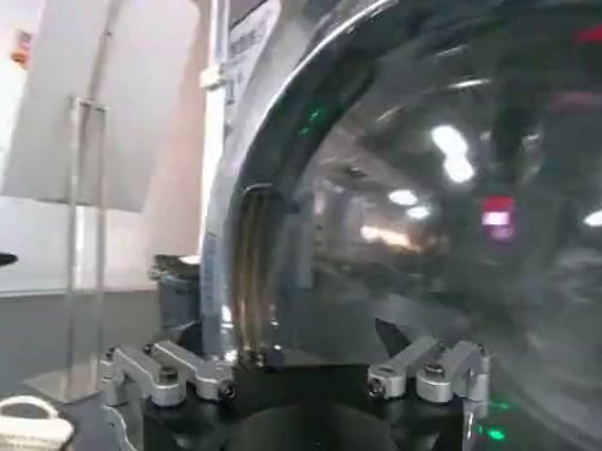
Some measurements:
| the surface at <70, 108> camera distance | 4.5 feet |
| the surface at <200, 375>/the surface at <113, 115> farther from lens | the surface at <113, 115> |
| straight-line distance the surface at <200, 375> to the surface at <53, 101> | 5.0 feet |
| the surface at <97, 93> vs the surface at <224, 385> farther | the surface at <97, 93> |
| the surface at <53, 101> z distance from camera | 4.4 feet |
